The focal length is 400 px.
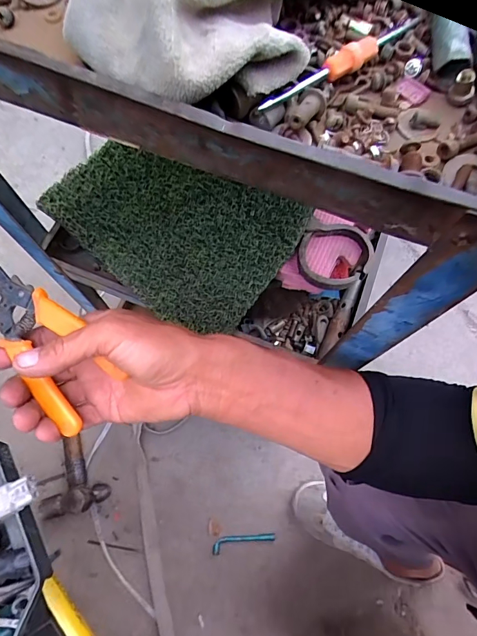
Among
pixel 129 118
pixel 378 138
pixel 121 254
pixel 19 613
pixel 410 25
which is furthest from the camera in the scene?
pixel 121 254

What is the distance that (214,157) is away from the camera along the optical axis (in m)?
0.192

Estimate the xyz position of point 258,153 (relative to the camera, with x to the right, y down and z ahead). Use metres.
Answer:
(0.009, -0.073, 0.177)

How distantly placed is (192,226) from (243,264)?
8.1 centimetres

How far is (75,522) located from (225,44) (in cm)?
80.1

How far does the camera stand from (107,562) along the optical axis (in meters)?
0.715

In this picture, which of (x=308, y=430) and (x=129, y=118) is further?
(x=308, y=430)

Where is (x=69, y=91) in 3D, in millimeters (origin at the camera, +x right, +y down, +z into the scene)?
(-80, -107, 188)

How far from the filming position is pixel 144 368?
260 millimetres

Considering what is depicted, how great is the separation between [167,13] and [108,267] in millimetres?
355

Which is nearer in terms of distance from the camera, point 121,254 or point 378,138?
point 378,138

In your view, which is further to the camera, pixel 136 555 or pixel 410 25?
pixel 136 555

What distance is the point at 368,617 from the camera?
0.697 m

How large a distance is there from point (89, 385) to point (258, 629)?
2.056 feet

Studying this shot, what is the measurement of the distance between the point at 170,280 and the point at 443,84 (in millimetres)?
314

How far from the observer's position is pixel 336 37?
241 millimetres

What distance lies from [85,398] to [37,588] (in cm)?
17.9

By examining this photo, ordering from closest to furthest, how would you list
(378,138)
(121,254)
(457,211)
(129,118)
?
1. (457,211)
2. (129,118)
3. (378,138)
4. (121,254)

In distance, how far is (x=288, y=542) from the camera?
28.92 inches

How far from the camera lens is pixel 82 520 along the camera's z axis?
734 millimetres

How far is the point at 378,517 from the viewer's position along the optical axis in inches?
15.94

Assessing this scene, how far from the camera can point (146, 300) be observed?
451 millimetres

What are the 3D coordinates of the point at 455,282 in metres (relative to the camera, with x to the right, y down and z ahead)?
(0.116, -0.019, 0.212)
